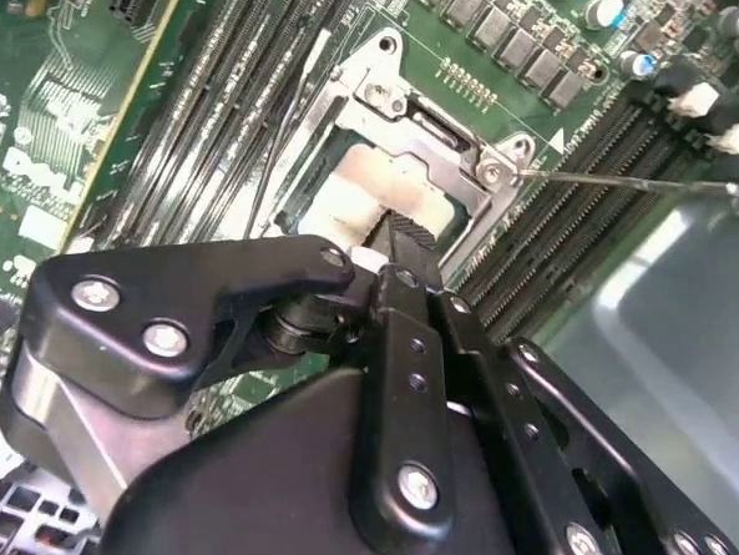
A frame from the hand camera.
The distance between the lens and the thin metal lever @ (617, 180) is 172 millimeters.
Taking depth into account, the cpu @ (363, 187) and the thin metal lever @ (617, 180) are 89 millimeters apart.
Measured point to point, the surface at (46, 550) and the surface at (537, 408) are 239 millimeters apart.
